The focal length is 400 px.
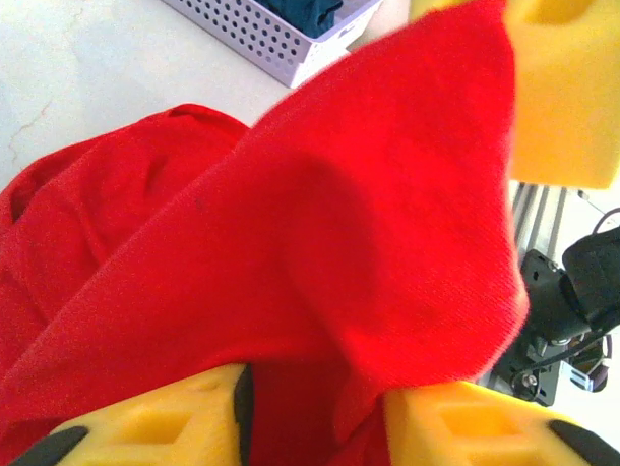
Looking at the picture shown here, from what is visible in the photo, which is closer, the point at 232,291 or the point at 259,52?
the point at 232,291

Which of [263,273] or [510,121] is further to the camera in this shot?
[263,273]

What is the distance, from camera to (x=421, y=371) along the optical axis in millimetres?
75

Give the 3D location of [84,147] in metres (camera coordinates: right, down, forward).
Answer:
(-0.212, -0.081, 0.375)

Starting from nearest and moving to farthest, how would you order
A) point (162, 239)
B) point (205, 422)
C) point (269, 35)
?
point (205, 422)
point (162, 239)
point (269, 35)

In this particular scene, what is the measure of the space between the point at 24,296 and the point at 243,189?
0.278 m

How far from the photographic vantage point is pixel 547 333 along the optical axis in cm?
42.4

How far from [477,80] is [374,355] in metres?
0.053

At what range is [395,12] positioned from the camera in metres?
0.635

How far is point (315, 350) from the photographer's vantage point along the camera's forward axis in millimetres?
92

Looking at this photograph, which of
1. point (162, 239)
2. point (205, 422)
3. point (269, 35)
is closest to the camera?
point (205, 422)

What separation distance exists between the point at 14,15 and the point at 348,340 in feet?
1.859

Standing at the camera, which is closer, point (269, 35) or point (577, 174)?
point (577, 174)

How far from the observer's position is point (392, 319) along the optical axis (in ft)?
0.247

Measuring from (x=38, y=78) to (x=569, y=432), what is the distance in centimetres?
51.5

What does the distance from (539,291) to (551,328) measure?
42mm

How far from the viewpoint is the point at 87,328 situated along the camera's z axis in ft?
0.318

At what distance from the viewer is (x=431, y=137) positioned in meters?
0.072

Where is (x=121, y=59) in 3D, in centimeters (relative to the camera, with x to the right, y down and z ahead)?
(-22.2, -20.4, 46.8)

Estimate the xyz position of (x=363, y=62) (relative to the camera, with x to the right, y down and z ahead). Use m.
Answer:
(0.010, -0.032, 0.074)

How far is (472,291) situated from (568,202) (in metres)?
0.676

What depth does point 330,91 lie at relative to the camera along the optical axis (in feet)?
0.249

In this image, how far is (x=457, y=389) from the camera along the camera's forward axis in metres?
0.076
